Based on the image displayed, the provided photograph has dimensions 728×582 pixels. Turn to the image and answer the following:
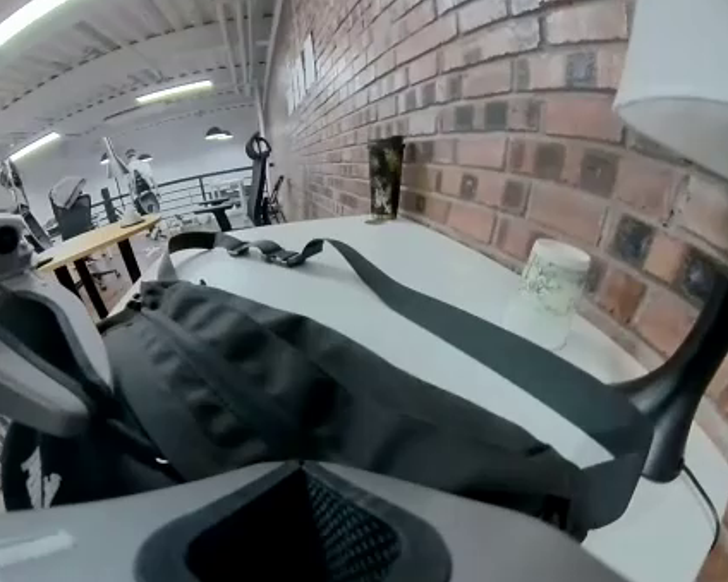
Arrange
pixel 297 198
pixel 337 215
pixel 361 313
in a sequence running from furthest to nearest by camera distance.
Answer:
pixel 297 198
pixel 337 215
pixel 361 313

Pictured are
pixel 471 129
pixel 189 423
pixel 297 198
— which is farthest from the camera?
pixel 297 198

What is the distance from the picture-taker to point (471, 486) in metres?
0.090

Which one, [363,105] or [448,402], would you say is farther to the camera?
[363,105]

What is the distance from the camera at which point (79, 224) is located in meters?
1.873

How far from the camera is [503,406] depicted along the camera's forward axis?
171 mm

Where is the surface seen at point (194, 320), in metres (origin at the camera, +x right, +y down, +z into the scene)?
(-0.116, 0.017, 0.154)

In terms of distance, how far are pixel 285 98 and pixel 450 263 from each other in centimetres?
277.0

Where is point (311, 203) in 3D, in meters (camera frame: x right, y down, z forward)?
(-0.376, -0.672, 1.932)

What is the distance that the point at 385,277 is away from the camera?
30.6 centimetres

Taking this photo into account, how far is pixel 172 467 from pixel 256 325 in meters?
0.098

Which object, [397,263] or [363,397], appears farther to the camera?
[397,263]

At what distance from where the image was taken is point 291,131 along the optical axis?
91.02 inches

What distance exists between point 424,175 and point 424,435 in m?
0.606

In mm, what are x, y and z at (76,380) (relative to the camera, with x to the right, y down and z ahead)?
(-141, 39, 74)

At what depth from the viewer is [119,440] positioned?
73 millimetres

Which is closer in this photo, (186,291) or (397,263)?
(186,291)

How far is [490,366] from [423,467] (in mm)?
145

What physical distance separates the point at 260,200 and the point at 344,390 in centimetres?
177.5

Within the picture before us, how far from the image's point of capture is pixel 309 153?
1.714 m

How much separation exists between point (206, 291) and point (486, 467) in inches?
8.52

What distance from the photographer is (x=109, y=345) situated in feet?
0.414

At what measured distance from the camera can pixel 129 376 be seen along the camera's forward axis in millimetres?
103
